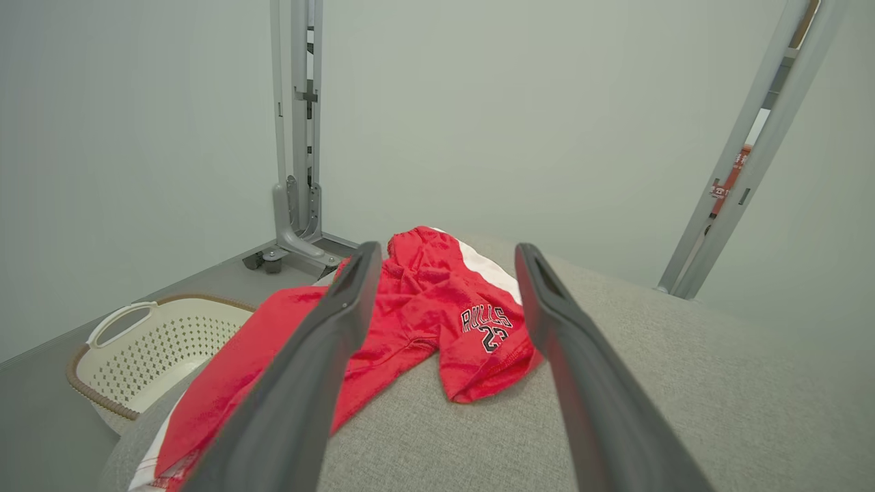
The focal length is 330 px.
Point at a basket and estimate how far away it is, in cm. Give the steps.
Pixel: (126, 367)
Endpoints: (87, 398), (206, 296)
Span in pixels = √((206 - 87)² + (398 - 296)²) = 157 px
Actual span ≈ 24.4 cm
Distance = focal length · actual span / span in pixels = 330 · 24.4 / 157 = 51.3 cm
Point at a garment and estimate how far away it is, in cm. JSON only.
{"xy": [448, 309], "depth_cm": 32.8}
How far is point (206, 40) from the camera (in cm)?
64.4
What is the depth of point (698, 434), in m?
0.259
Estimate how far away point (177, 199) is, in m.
0.692
